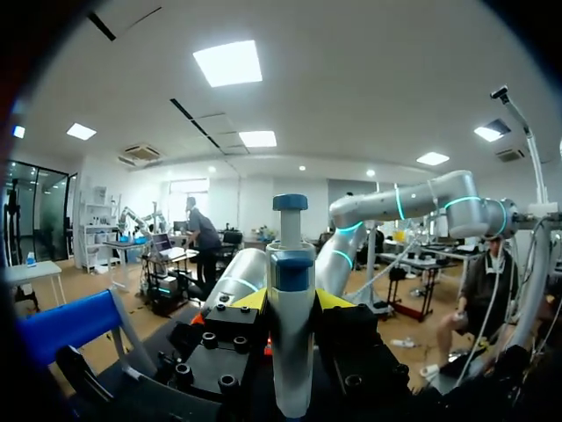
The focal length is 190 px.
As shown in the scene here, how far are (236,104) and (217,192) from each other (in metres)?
3.741

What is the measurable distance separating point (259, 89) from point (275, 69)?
1.213ft

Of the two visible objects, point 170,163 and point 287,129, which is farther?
point 170,163

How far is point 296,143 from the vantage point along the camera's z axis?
331.8cm

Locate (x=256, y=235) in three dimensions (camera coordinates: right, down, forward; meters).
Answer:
(-0.782, 0.354, 4.349)

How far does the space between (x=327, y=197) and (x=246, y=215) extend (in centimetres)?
246.5

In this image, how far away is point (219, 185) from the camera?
5348mm

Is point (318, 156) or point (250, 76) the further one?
point (318, 156)

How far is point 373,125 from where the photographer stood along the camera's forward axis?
2.380 m

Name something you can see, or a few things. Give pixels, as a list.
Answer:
- pipette (290, 334)

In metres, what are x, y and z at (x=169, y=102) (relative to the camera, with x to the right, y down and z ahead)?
(-1.506, -1.477, 1.624)

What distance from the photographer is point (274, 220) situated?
5.326m

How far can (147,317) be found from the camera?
1483mm

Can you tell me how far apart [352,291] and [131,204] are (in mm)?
5786

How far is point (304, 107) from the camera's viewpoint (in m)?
2.134

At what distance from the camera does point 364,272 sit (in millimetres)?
4199

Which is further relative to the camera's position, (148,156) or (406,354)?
(148,156)

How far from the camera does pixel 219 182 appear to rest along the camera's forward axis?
535.0 cm
